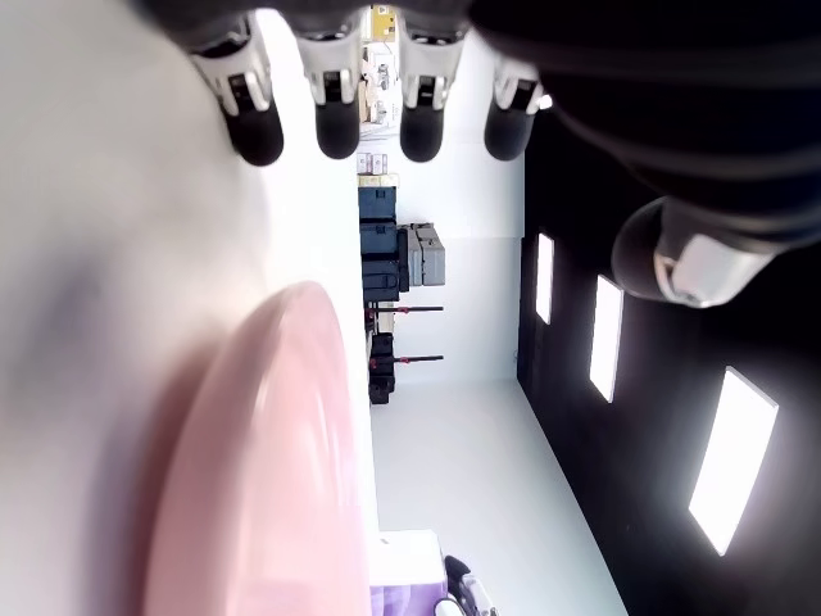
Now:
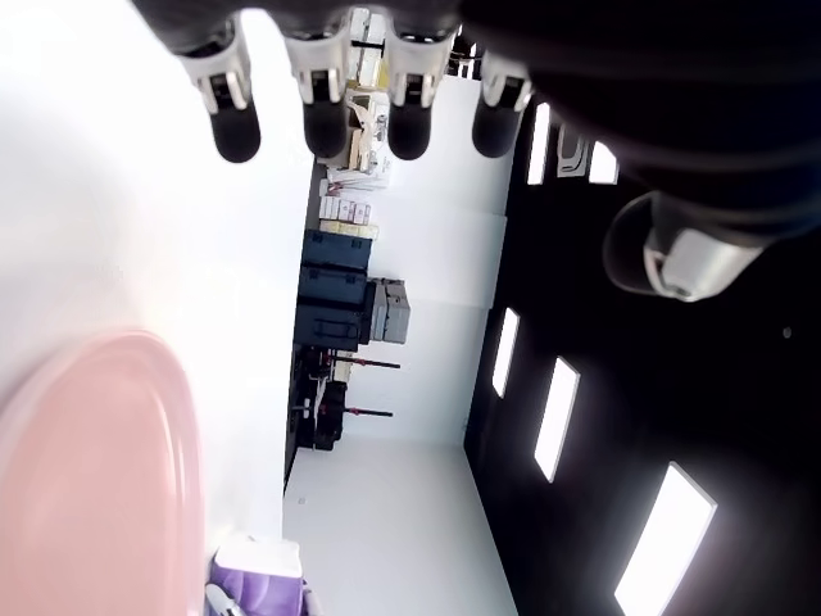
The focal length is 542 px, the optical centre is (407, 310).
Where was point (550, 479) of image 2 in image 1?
[609, 399]
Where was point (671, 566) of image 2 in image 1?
[742, 473]
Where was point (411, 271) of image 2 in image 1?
[438, 212]
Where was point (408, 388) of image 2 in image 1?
[454, 328]
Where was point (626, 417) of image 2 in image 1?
[676, 328]
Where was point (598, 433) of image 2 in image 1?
[650, 347]
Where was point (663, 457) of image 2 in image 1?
[720, 363]
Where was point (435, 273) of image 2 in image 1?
[463, 210]
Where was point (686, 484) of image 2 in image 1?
[746, 388]
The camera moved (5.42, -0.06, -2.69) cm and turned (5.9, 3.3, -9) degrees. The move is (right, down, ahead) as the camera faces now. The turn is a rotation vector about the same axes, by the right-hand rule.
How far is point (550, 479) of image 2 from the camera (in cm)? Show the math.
In image 1: (609, 399)
Lens distortion: too large to triangulate
Depth ≈ 301.8 cm
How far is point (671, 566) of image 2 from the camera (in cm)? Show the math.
In image 1: (742, 473)
Lens distortion: too large to triangulate
Depth ≈ 176.7 cm
